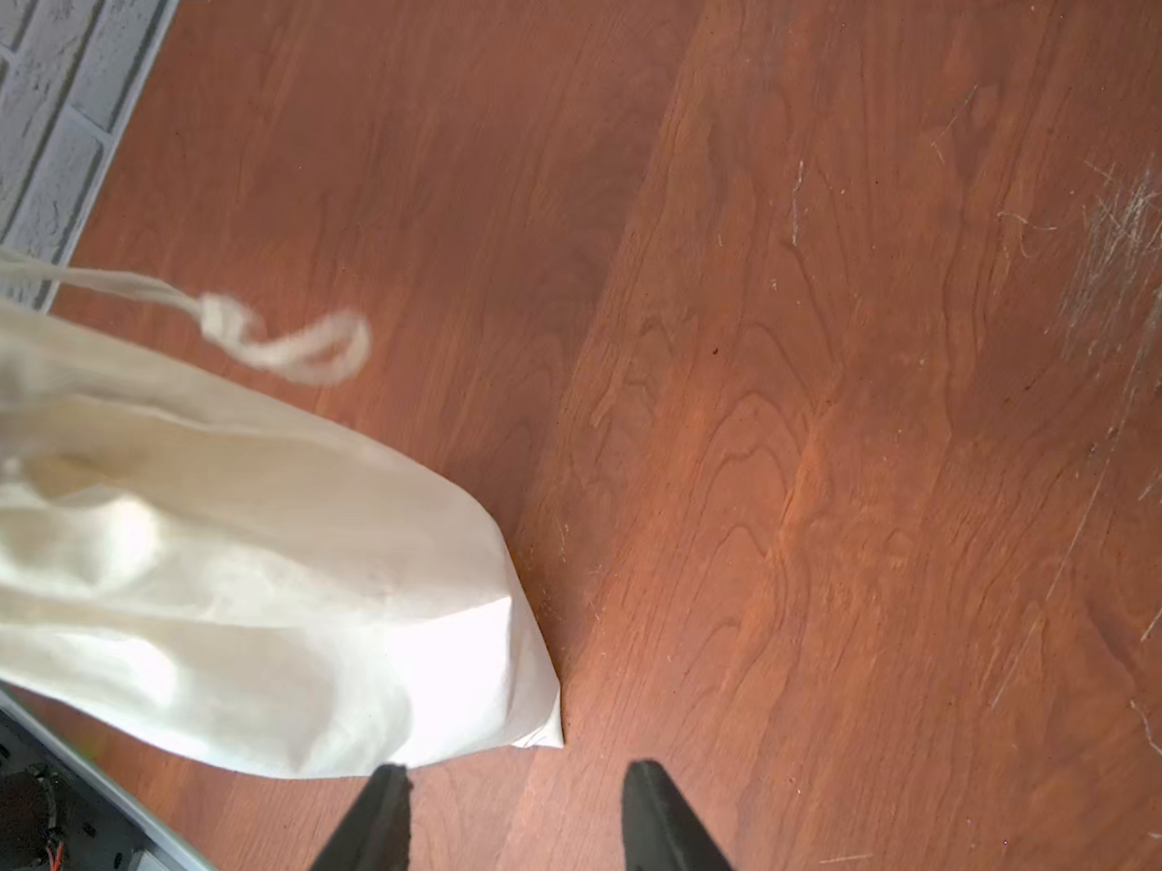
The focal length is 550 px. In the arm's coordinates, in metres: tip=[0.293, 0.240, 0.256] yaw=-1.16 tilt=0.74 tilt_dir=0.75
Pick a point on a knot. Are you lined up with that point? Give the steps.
Knot: at (322, 353)
Where the gripper would land if it went straight down: (648, 672)
Offset right in the image ≈ -0.237 m
Offset up in the image ≈ 0.215 m
Image right, in the arm's axes = (cos(yaw), sin(yaw)) = (cos(-1.16), sin(-1.16)) = (0.399, -0.917)
Image up, in the arm's axes = (-sin(yaw), cos(yaw)) = (0.917, 0.399)
Move = offset right × image right + offset up × image up = -0.237 × (0.399, -0.917) + 0.215 × (0.917, 0.399) = (0.103, 0.303) m
New position = tip + move = (0.293, 0.240) + (0.103, 0.303) = (0.396, 0.543) m
Distance to move = √(0.103² + 0.303²) = 0.320 m
Lined up (within 0.02 m)? 0.320 ≥ 0.02, so no
